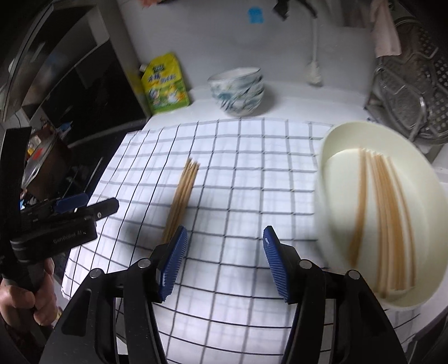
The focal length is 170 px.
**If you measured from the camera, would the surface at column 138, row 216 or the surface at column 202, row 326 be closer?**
the surface at column 202, row 326

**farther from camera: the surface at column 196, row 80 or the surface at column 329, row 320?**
the surface at column 196, row 80

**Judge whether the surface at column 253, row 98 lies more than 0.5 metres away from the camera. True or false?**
false

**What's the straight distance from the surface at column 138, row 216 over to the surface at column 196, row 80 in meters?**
about 0.395 metres

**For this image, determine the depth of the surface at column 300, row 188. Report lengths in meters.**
about 0.252 metres

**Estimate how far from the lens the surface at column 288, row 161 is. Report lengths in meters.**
about 0.283 metres

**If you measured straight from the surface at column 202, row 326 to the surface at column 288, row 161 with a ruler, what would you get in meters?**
about 0.287 metres

